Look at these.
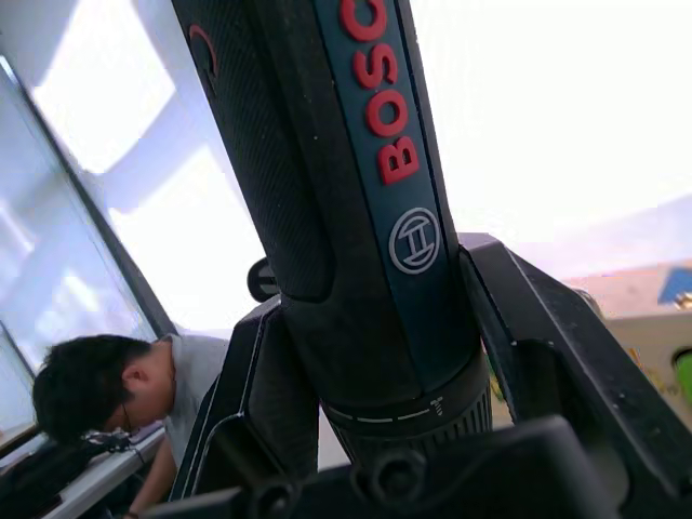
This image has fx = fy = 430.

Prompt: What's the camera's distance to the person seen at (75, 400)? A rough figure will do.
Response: 33 inches

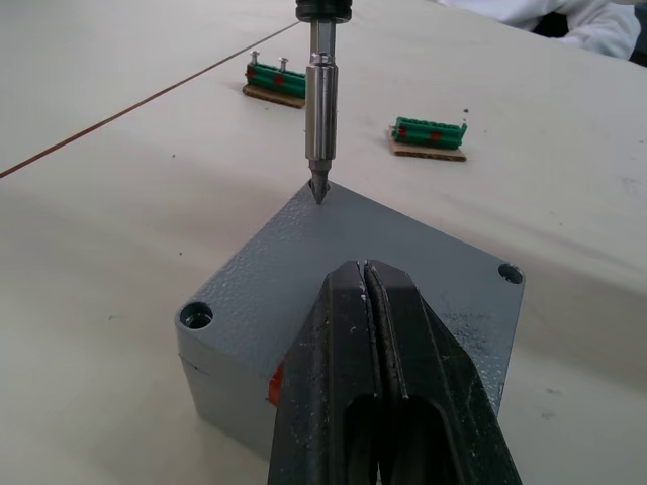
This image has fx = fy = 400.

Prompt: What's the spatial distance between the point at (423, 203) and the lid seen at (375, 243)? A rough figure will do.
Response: 5 inches

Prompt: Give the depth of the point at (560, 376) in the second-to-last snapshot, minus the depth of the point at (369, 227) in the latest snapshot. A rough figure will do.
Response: -3 inches

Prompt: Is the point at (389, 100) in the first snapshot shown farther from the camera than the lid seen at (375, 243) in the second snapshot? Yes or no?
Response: no

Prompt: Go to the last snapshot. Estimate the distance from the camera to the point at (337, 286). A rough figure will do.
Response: 3 inches

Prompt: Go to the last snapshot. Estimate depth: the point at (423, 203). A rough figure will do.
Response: 9 inches

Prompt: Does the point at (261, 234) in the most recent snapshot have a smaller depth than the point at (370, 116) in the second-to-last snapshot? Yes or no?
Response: no

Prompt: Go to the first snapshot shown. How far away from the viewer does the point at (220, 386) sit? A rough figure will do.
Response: 3 inches

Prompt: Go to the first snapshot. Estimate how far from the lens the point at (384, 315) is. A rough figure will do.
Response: 3 inches

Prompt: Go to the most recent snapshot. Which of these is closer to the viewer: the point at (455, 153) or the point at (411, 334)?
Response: the point at (411, 334)

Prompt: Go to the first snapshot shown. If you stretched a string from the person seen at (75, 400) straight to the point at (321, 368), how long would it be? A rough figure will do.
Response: 38 inches

